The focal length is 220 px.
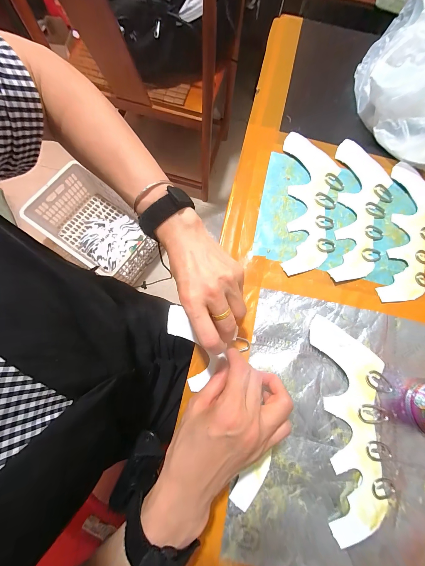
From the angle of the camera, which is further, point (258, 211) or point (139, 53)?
point (139, 53)

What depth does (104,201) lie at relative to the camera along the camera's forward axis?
1034 mm

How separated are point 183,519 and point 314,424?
164mm

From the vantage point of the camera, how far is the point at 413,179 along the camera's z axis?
33.8 centimetres

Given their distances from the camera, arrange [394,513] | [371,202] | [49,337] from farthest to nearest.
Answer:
[371,202] > [394,513] > [49,337]

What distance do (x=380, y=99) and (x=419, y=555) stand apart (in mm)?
556

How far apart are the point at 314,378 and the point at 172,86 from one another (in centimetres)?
91.7

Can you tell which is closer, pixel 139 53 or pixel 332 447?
pixel 332 447

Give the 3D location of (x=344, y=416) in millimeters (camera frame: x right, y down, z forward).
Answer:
(154, 156, 257)

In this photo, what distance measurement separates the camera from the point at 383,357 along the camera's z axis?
0.273 m

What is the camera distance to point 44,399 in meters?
0.181

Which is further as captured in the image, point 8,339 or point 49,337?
point 49,337

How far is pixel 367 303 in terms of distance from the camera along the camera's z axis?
0.289 m

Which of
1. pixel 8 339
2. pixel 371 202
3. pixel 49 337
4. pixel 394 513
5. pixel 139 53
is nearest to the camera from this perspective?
pixel 8 339

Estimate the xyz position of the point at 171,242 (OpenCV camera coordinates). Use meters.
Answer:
(-0.045, -0.044, 0.238)

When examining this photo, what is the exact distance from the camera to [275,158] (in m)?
0.337

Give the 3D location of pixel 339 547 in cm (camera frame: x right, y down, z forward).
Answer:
(13.0, 27.1, 22.5)

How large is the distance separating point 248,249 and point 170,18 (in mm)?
733

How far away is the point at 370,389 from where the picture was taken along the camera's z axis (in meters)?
0.263

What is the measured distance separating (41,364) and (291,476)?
27.7 cm

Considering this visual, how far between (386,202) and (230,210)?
0.234 metres

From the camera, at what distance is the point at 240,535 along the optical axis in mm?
227

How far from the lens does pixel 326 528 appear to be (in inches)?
9.16
